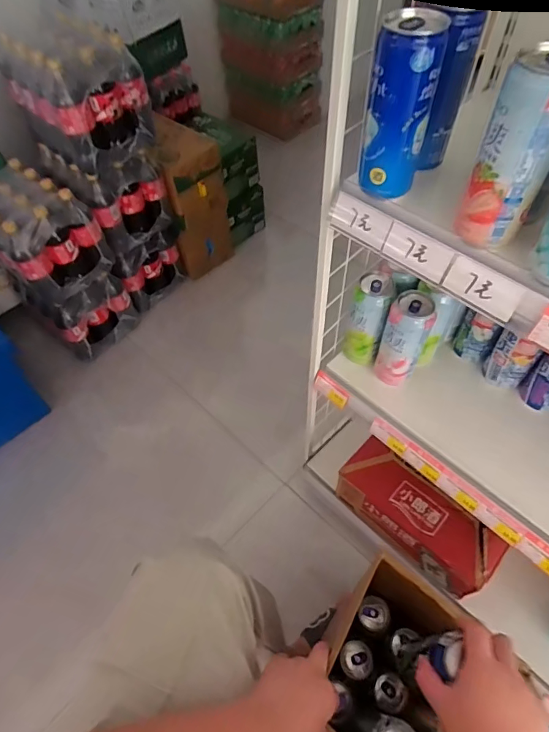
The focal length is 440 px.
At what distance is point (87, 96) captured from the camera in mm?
1034

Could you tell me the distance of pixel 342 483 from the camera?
0.931 metres

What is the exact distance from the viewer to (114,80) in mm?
1059

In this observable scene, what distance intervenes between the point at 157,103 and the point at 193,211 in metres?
0.445

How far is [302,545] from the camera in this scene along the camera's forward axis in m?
1.166

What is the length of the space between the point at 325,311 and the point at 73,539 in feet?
4.472

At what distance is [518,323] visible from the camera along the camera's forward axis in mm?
400

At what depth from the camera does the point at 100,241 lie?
1242 millimetres

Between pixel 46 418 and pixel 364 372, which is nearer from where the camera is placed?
pixel 364 372

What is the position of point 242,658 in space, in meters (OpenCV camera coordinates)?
(-0.039, 0.360, 0.533)

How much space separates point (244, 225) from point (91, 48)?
2.560 ft

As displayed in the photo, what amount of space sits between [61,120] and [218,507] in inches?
52.73

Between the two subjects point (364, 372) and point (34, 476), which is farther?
point (34, 476)

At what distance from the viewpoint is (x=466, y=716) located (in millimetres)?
434

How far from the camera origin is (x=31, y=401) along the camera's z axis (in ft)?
4.203

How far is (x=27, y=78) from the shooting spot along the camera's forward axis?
1095mm

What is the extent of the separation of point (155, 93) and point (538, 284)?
1.561 metres

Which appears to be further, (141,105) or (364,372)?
(141,105)

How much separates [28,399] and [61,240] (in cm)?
46.7

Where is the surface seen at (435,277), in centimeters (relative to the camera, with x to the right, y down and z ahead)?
(16.1, -8.8, 43.9)

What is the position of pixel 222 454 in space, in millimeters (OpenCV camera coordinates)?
(-205, 347, 1707)

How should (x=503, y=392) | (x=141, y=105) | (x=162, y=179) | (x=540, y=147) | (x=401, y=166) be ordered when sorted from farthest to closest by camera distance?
1. (x=162, y=179)
2. (x=141, y=105)
3. (x=503, y=392)
4. (x=401, y=166)
5. (x=540, y=147)

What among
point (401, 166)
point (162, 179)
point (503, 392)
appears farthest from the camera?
point (162, 179)
